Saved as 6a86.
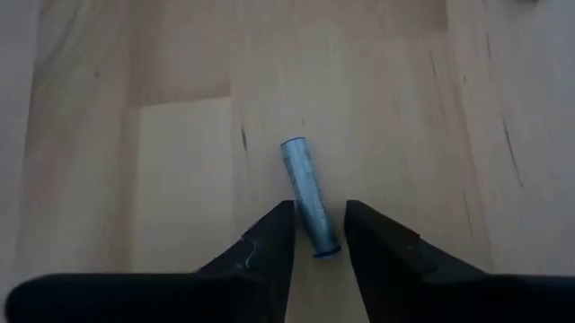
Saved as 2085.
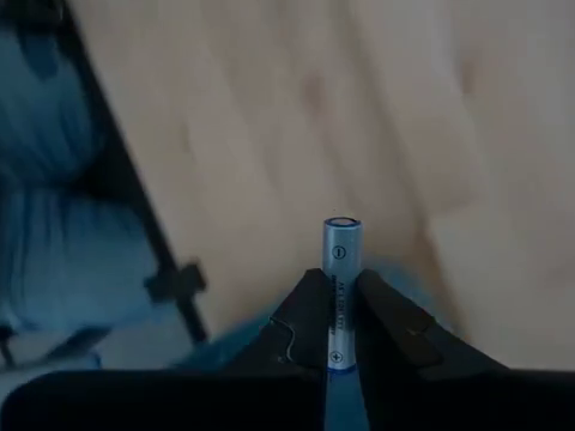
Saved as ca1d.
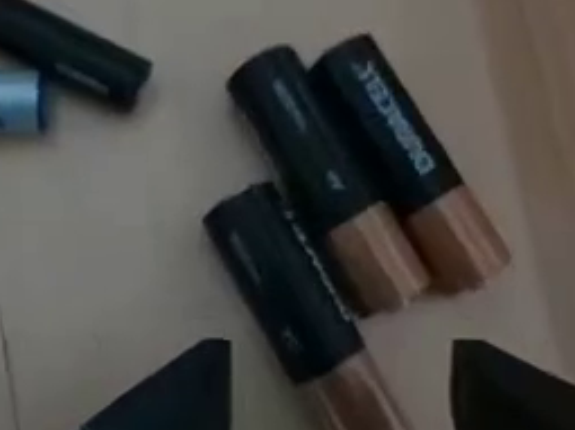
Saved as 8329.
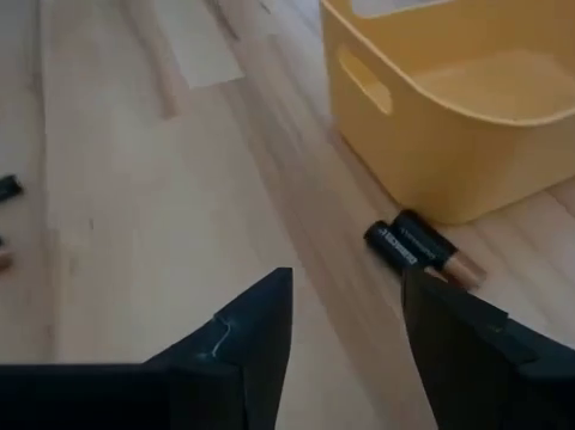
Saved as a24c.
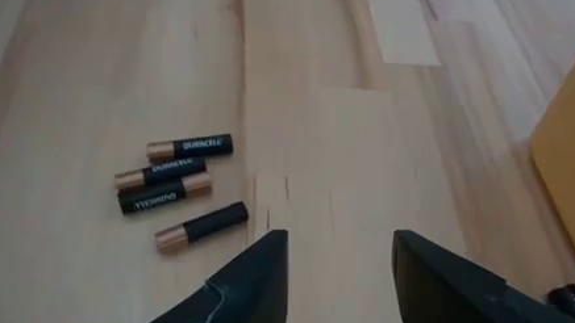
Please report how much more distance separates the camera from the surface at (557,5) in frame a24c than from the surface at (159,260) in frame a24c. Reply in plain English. My estimate is 166 mm.
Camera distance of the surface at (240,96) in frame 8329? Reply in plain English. The surface at (240,96) in frame 8329 sits about 270 mm away.
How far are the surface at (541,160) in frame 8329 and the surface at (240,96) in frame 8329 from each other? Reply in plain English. Best guess: 188 mm.
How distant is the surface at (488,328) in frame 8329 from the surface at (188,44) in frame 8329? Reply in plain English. Straight line: 312 mm.
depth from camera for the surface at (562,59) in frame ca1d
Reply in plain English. Approximately 152 mm.
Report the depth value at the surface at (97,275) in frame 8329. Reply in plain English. 186 mm.
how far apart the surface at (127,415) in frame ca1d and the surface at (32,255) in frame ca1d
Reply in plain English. My estimate is 54 mm.
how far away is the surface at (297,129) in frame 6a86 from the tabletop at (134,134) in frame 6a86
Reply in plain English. About 68 mm, straight-line.
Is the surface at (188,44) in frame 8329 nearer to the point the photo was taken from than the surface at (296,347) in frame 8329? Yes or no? no
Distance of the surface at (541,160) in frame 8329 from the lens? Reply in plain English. The camera is 156 mm from the surface at (541,160) in frame 8329.
